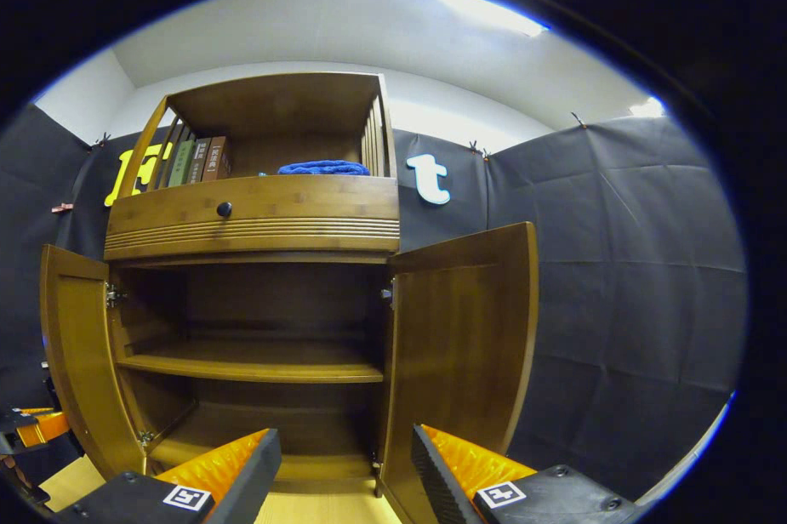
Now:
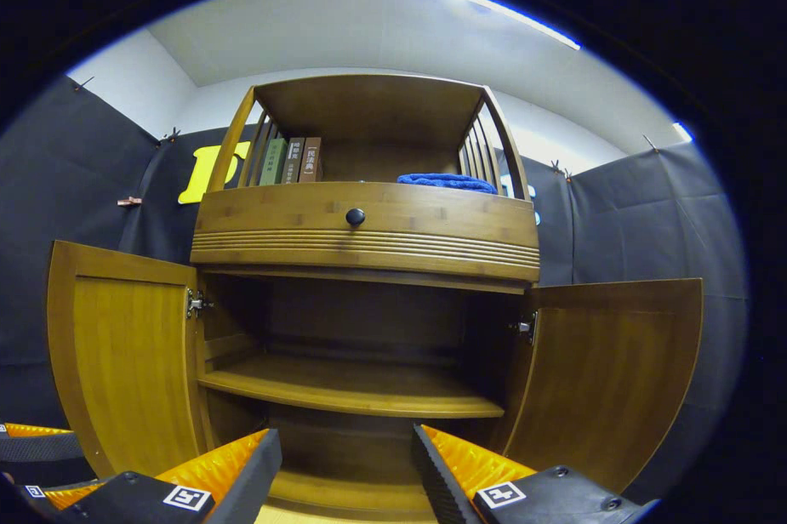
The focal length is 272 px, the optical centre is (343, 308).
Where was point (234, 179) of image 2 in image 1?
[151, 179]
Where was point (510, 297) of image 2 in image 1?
[377, 267]
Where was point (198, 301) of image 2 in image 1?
[113, 293]
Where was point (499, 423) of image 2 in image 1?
[383, 388]
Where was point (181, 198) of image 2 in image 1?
[107, 201]
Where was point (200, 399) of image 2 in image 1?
[123, 380]
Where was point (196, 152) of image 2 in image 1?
[122, 156]
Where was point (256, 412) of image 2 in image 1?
[183, 395]
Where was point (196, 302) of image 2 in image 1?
[111, 294]
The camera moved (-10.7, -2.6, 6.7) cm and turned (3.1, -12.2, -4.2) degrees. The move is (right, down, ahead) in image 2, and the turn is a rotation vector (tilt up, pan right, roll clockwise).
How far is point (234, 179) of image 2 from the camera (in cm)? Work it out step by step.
In image 1: (151, 179)
Lens distortion: too large to triangulate
Depth ≈ 81.3 cm
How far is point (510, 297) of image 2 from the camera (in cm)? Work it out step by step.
In image 1: (377, 267)
Lens distortion: too large to triangulate
Depth ≈ 40.3 cm
